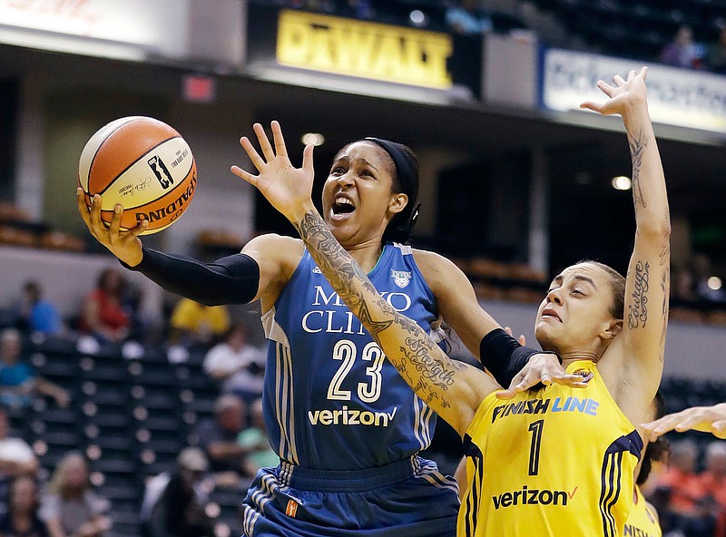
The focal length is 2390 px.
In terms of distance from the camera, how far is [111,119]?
31203mm

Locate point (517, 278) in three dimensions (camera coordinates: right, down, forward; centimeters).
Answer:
(216, 13, 3337)

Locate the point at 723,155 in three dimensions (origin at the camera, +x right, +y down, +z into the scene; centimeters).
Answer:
(548, -172, 3625)

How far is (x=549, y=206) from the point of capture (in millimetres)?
43437

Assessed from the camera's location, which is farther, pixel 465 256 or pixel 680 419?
pixel 465 256

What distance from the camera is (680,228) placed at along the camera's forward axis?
44812 mm

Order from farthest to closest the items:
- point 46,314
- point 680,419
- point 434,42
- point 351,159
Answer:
1. point 434,42
2. point 46,314
3. point 351,159
4. point 680,419

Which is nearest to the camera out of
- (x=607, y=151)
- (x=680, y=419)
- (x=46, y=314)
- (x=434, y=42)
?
(x=680, y=419)

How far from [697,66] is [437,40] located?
5747mm

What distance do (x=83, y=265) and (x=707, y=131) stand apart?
10.6m

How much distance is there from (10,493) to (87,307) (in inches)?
317

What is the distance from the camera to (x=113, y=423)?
21.3 meters

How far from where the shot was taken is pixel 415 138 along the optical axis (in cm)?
3544

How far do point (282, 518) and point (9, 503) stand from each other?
8.88 m

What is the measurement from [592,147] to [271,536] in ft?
91.6

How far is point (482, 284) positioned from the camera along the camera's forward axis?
107 ft

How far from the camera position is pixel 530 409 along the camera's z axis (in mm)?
6582

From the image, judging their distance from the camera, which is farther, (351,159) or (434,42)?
(434,42)

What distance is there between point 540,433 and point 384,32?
77.0 feet

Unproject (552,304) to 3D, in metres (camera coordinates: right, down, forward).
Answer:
(0.55, 0.10, 6.92)

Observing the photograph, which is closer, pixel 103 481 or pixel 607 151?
pixel 103 481

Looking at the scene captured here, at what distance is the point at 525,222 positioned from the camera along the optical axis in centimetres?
3656

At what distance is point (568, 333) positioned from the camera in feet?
22.5
